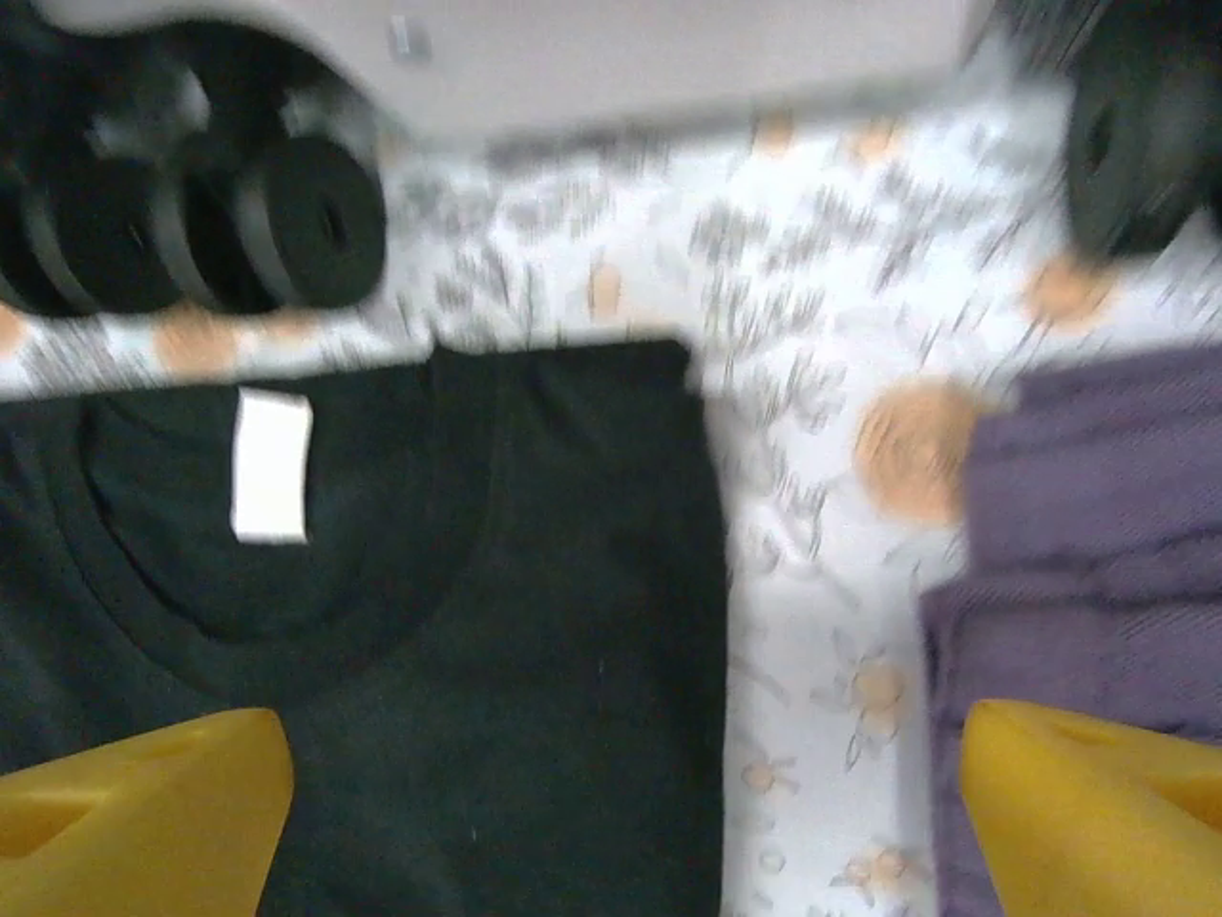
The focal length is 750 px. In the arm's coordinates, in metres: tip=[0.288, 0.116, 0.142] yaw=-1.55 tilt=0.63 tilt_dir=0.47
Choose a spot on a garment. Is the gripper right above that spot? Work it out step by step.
Garment: pixel (485, 654)
Where the gripper would land: (755, 631)
Error right in the image ≈ -0.077 m
Error up in the image ≈ -0.005 m
Image right, in the arm's axes = (cos(yaw), sin(yaw)) = (cos(-1.55), sin(-1.55)) = (0.021, -1.000)
Image up, in the arm's axes = (-sin(yaw), cos(yaw)) = (1.000, 0.021)
Move = error right × image right + error up × image up = -0.077 × (0.021, -1.000) + (-0.005) × (1.000, 0.021) = (-0.007, 0.077) m
Target = tip + move = (0.288, 0.116) + (-0.007, 0.077) = (0.281, 0.193) m
Length of the move = √((-0.007)² + 0.077²) = 0.077 m
Lined up (within 0.02 m)? 0.077 ≥ 0.02, so no
